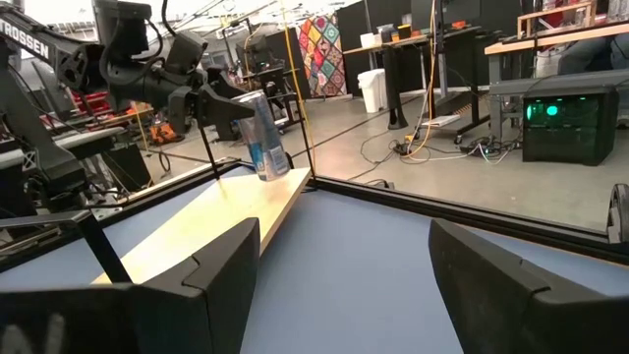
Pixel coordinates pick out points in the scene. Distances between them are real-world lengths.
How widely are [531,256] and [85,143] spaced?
1.31 meters

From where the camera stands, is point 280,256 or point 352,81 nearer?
point 280,256

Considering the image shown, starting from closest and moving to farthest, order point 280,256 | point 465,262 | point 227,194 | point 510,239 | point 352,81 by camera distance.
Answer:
point 465,262
point 510,239
point 280,256
point 227,194
point 352,81

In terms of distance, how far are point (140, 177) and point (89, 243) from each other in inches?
137.18

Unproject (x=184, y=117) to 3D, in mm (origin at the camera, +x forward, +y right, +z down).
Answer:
(426, -181, -82)

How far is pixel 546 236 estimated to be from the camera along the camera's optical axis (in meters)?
0.34

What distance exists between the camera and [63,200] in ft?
2.08

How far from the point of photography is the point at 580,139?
85.79 inches

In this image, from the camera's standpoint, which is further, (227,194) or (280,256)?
(227,194)

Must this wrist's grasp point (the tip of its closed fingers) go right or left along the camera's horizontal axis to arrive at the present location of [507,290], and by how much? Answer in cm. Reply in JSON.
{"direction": "right", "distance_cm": 3.0}

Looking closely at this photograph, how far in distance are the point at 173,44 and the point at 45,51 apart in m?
0.20

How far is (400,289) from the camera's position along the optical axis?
0.32m

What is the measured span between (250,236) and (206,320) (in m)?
0.03

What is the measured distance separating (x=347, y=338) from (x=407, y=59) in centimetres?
414.2

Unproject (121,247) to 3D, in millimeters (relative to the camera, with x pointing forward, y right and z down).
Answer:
(572, -359, 126)

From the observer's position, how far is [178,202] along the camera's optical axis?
740 mm

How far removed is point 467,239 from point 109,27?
0.51 metres

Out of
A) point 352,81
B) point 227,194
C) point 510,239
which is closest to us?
point 510,239

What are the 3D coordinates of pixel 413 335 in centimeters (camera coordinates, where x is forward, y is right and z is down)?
(26.4, 8.0, 13.2)

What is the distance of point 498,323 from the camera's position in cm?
7.0

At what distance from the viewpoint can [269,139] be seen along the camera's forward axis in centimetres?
50.3

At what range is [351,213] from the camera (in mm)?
486

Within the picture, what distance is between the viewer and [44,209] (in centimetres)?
61.7

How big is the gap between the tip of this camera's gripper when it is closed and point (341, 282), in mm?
254

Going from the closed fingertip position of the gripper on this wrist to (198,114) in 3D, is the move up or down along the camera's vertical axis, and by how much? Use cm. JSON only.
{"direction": "up", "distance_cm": 10.7}

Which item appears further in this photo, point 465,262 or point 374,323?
point 374,323

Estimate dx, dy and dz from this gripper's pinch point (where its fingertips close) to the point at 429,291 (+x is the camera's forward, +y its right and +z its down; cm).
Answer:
(19.7, 9.8, 9.2)
